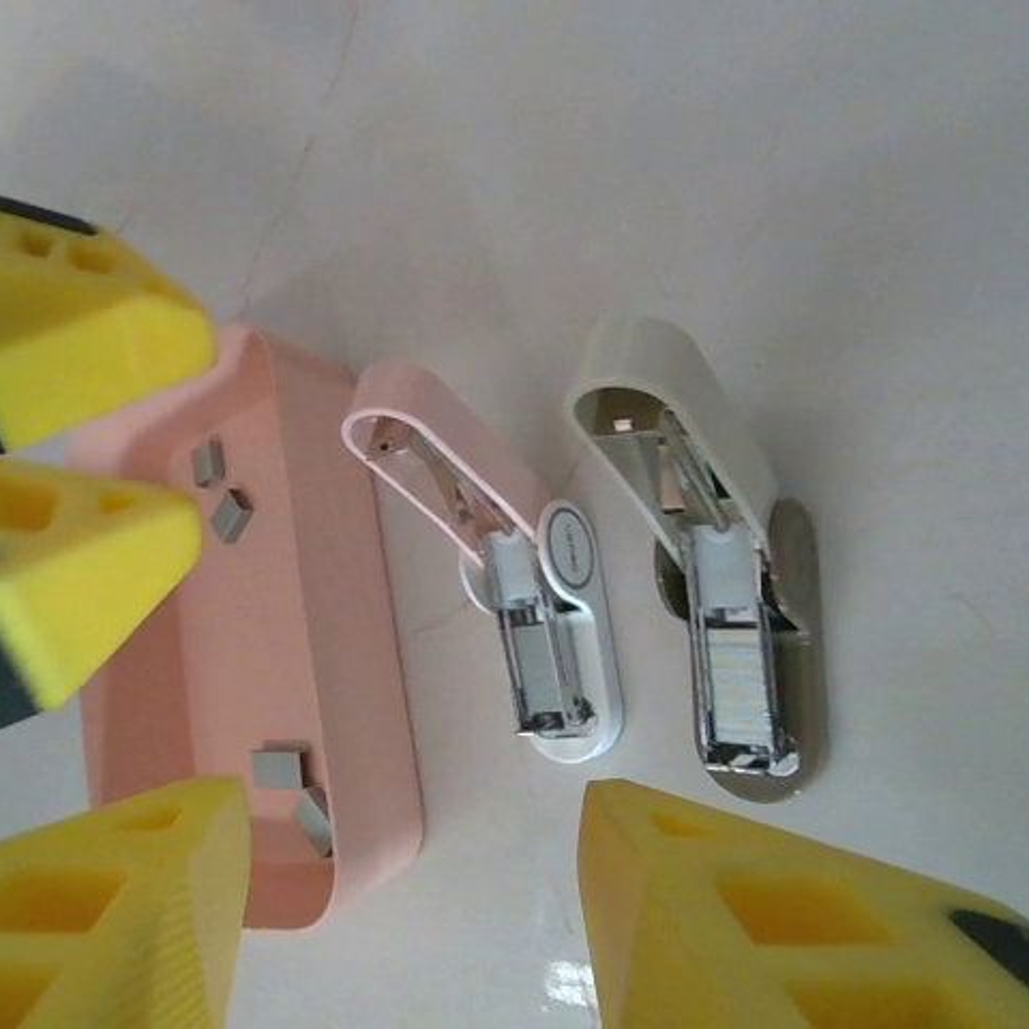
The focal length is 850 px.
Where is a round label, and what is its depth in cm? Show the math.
Location: (567, 534)
Endpoints: (563, 508), (579, 588)
Size in pixels = √((579 − 563)² + (588 − 508)²) = 82 px
Real size ≈ 2.0 cm
Distance = focal length × real size / size in pixels = 850 × 2.0 / 82 = 20.7 cm
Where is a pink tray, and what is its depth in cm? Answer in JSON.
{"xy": [271, 648], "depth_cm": 30.7}
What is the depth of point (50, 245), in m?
0.183
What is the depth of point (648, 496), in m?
0.175
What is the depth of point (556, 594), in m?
0.212
